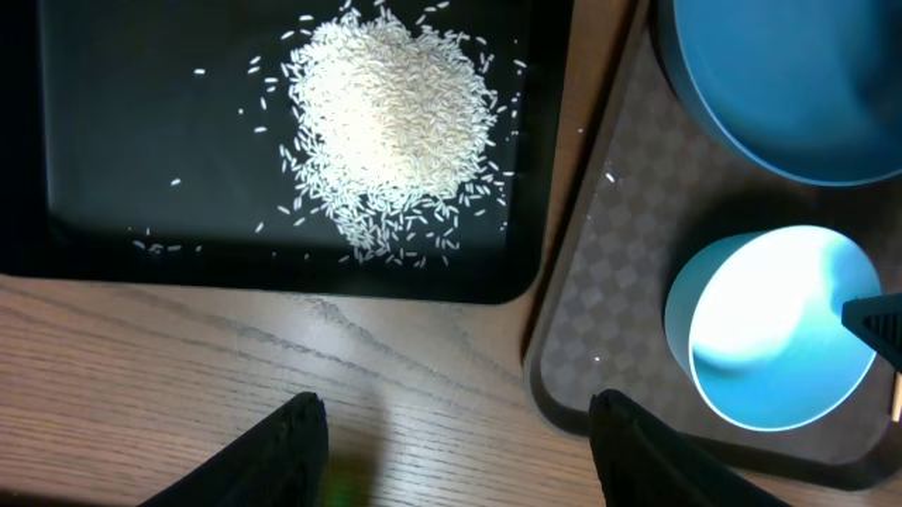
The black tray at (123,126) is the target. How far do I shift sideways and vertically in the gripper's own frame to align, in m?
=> Left by 0.173 m, up by 0.028 m.
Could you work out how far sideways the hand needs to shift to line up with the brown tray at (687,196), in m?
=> Right by 0.144 m.
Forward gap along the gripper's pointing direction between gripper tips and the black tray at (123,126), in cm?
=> 17.2 cm.
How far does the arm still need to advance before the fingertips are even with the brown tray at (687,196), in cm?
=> 19.8 cm.
